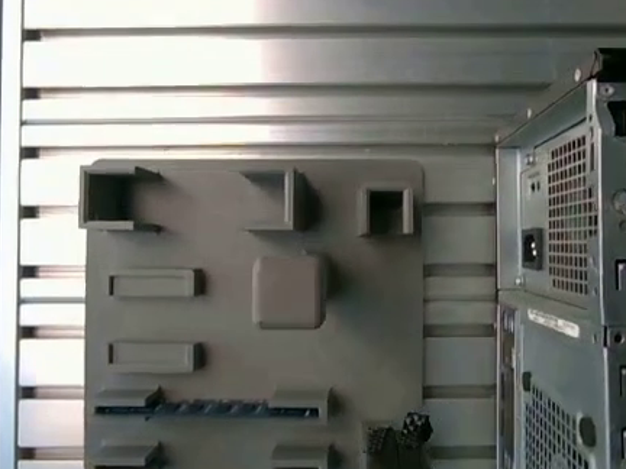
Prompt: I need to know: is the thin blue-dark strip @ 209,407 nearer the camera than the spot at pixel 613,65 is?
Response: No.

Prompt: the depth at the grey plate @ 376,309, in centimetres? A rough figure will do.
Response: 37 cm.

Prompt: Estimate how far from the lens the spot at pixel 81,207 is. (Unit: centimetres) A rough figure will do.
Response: 35 cm.

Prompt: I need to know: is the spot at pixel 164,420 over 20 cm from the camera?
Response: Yes.

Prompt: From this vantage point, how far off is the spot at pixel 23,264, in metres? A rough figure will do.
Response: 0.40 m.

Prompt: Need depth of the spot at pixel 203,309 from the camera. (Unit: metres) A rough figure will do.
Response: 0.38 m.

